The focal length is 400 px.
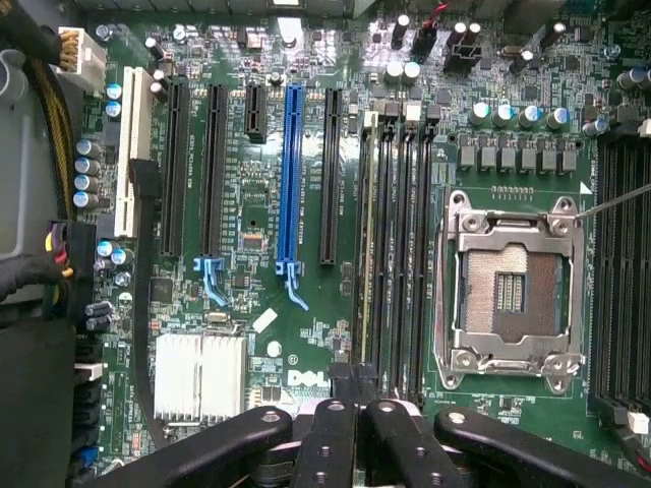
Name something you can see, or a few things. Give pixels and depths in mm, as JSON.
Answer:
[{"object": "motherboard", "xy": [244, 295], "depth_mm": 211}, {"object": "ram", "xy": [364, 253], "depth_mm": 209}, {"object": "empty processor socket", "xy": [513, 291], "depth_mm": 207}]

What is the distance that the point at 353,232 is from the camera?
0.692 feet

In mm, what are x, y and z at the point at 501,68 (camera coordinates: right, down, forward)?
(94, -96, 211)

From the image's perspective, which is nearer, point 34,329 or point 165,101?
point 34,329

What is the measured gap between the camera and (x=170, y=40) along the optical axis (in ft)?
0.705

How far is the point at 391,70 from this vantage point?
0.205m

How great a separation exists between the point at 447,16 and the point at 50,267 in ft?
0.740

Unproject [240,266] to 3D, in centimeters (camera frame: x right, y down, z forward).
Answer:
(-4.4, 0.9, 21.2)

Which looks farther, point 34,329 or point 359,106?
point 359,106

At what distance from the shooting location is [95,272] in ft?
0.697

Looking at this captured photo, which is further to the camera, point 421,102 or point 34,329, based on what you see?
point 421,102

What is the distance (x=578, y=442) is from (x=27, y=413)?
26.0 cm

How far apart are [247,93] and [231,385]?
0.149 meters

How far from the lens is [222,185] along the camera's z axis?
0.696 feet

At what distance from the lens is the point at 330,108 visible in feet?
0.672

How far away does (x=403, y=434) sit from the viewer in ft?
0.299

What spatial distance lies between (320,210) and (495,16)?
0.138 m

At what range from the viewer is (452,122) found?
21.1 cm
